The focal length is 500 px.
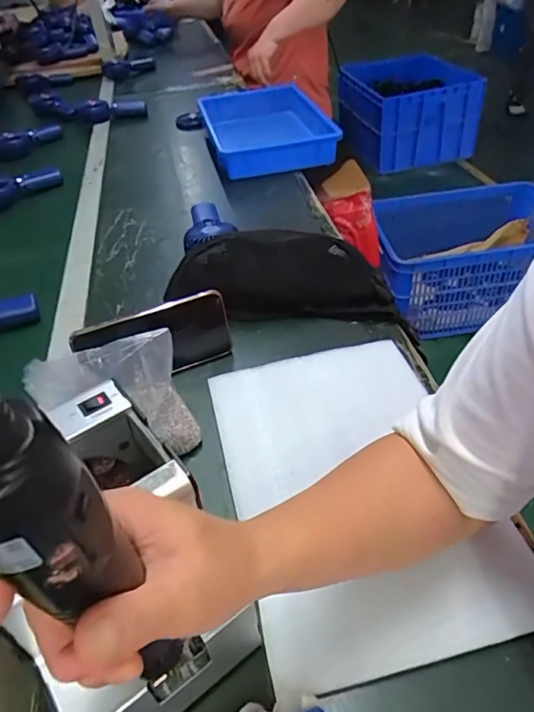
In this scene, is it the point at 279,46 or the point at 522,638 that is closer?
the point at 522,638

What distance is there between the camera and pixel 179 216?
891mm

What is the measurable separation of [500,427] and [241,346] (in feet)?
1.105

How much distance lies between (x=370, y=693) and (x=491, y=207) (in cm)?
172.6

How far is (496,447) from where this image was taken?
320 mm

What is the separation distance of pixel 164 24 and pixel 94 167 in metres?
1.365

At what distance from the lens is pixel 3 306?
26.94 inches

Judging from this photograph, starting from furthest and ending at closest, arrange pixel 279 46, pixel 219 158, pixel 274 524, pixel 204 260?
pixel 279 46 > pixel 219 158 > pixel 204 260 > pixel 274 524

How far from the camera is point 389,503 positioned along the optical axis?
1.052 feet

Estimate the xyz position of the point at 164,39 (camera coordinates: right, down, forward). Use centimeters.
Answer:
(-40.9, -126.2, 198.9)

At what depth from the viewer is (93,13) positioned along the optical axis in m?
1.814

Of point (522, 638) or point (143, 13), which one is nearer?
point (522, 638)

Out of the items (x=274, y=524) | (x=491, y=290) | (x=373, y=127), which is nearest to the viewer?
(x=274, y=524)

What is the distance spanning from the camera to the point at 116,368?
45.5cm

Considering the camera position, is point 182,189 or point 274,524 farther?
point 182,189

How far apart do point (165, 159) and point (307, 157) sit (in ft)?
1.087

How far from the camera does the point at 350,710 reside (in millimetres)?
333

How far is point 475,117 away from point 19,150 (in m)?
2.100

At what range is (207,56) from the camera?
163.6 centimetres

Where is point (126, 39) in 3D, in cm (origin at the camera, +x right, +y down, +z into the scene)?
(-50.7, -114.2, 179.9)

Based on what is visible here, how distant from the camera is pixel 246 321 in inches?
24.72

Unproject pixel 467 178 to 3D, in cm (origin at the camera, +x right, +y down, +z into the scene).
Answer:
(99.7, -88.3, 247.6)

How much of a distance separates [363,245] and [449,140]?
1374 mm
